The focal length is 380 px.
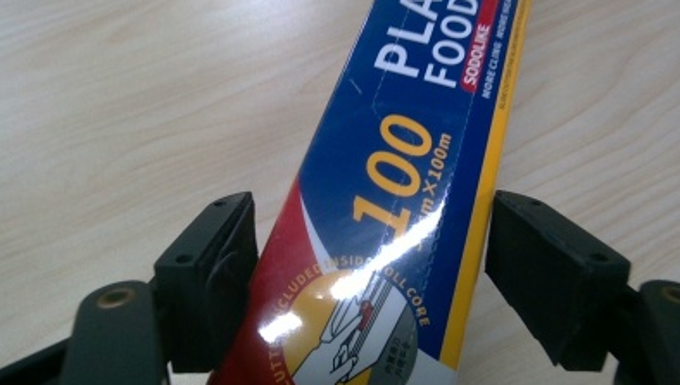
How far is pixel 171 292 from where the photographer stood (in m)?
0.062

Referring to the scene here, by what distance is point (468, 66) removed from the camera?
0.369ft

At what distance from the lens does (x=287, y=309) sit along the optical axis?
8.5cm

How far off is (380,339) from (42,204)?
143 mm

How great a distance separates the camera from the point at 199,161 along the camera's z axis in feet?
0.507

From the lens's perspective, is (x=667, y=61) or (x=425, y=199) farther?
(x=667, y=61)

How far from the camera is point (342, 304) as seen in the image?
86mm

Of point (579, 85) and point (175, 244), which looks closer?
point (175, 244)

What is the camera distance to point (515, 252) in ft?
0.279

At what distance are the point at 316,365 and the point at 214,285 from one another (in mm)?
31

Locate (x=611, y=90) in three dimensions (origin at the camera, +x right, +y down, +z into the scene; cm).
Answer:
(13.0, -4.9, 17.9)

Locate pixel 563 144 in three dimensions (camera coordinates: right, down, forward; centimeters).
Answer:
(9.9, -2.1, 16.6)

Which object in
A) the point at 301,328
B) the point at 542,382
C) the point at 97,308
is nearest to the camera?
the point at 97,308

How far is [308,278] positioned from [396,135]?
0.148 ft

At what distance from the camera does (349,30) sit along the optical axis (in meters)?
0.183

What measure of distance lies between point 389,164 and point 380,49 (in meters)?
0.039

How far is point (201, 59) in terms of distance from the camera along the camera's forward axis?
17.3 cm
